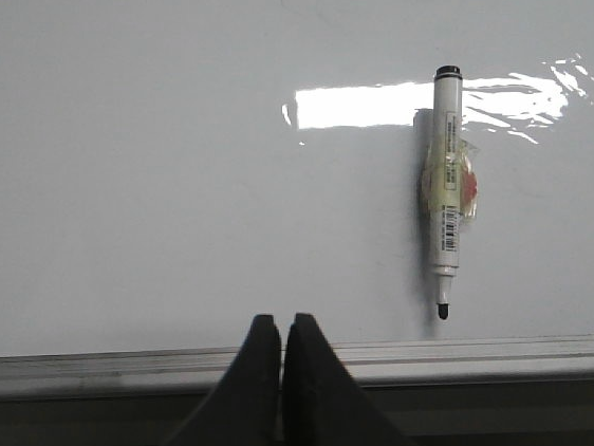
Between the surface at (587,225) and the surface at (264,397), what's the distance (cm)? 28.3 cm
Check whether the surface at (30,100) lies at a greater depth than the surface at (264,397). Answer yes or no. yes
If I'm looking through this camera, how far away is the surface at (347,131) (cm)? 31.3 cm
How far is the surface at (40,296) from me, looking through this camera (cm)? 28.0 cm
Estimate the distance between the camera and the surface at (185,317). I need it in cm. 28.1 cm
